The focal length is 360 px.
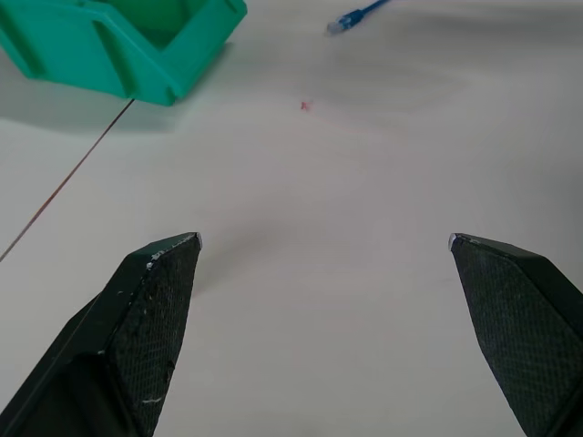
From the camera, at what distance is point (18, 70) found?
305mm

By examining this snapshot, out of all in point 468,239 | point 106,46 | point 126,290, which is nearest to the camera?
point 126,290

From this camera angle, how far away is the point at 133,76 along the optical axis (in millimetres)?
255

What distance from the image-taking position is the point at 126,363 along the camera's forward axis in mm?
60

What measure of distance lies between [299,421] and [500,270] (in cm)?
8.4

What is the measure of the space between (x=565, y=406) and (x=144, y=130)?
0.878 feet

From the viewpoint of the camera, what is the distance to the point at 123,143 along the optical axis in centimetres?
25.1

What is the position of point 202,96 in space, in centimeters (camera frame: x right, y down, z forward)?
(-6.9, -9.5, 27.9)

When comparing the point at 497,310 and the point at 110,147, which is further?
the point at 110,147

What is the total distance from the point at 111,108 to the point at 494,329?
0.954 feet

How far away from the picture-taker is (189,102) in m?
0.276

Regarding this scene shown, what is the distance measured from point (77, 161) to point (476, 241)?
0.842ft

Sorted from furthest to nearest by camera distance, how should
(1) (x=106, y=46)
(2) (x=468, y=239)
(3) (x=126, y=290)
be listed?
(1) (x=106, y=46) → (2) (x=468, y=239) → (3) (x=126, y=290)

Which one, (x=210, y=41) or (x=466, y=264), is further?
(x=210, y=41)

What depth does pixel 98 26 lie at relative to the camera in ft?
0.735

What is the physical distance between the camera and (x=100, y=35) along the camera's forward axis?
0.227 meters

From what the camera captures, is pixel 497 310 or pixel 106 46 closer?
pixel 497 310

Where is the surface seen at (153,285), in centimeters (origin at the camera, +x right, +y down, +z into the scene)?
(-2.7, 1.3, 7.0)

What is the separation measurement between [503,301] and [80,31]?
0.277 meters

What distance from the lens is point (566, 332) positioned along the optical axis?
61mm

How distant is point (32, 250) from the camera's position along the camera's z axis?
20.6 centimetres

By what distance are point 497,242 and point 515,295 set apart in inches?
0.76

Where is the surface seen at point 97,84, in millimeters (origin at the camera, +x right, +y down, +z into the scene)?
(-149, -104, 274)
